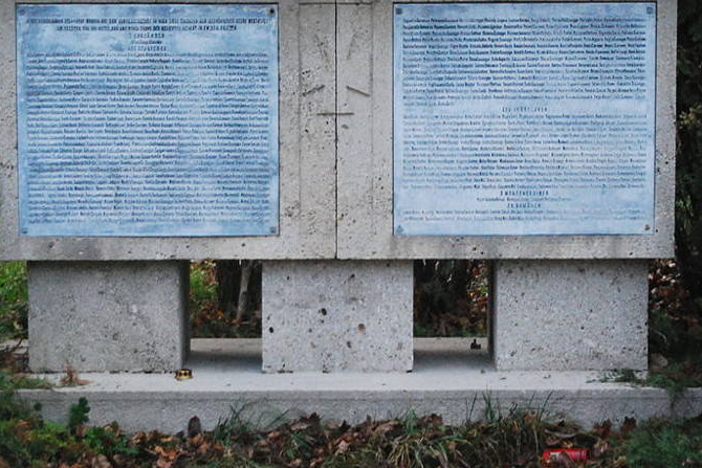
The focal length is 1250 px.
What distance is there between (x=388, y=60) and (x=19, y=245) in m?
2.11

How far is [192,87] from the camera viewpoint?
6.37 m

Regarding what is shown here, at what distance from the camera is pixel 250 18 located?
6385mm

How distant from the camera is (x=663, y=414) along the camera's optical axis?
6.29m

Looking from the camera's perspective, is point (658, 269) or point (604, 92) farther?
point (658, 269)

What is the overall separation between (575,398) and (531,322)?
48cm

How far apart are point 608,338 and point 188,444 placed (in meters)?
2.23

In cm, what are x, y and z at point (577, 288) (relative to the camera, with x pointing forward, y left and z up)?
(654, -118, -28)

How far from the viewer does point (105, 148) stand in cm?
638

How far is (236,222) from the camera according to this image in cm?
643

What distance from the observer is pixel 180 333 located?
6.54 meters

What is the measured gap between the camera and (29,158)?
6.38m

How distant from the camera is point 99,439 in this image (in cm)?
598

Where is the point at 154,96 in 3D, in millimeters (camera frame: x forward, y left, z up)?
(6366, 1001, 699)

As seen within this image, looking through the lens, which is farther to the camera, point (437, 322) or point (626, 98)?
point (437, 322)

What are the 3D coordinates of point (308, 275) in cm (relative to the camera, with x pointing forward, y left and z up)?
(651, 22, -22)

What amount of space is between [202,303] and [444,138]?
3485 mm

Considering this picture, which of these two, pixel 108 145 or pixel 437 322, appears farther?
pixel 437 322

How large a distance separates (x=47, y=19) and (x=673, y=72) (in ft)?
10.5

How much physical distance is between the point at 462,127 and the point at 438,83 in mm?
256

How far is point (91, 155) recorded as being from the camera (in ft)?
20.9
